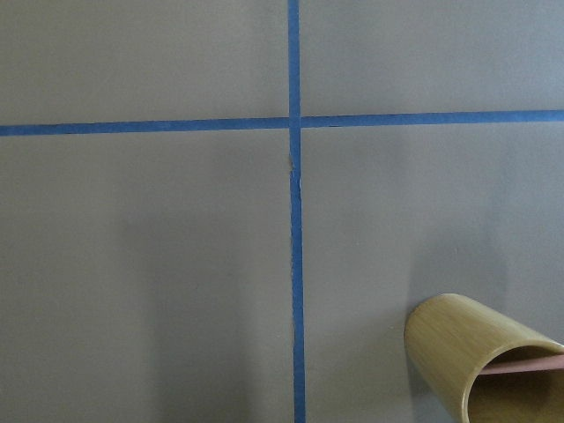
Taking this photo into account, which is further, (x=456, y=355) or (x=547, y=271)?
(x=547, y=271)

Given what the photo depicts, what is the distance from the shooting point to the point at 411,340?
1.146 ft

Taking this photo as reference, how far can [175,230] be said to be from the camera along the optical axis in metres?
0.376

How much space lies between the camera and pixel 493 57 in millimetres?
370

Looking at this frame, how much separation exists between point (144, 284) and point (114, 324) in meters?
0.047

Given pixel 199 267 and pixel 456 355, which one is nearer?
pixel 456 355

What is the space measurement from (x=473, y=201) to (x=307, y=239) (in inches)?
6.09

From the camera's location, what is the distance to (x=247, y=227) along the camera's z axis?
14.76 inches

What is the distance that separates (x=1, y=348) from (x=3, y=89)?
244mm

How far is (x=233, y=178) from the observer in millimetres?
375

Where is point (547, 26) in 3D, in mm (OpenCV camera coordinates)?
(241, -167, 369)

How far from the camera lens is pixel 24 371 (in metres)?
0.379

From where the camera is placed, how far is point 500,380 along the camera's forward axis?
32.2 centimetres

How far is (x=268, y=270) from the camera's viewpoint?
0.374 meters

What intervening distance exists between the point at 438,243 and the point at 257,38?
0.251 m

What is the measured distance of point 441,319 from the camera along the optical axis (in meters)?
0.320

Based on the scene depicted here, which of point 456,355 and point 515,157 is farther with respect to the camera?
point 515,157

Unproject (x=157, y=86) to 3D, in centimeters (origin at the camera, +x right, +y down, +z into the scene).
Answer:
(-11.7, -11.5, 37.8)

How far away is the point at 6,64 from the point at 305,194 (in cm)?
30.7

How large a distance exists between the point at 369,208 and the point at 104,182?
0.246m

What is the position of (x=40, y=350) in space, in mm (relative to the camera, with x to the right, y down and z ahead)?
(-226, 131, 379)
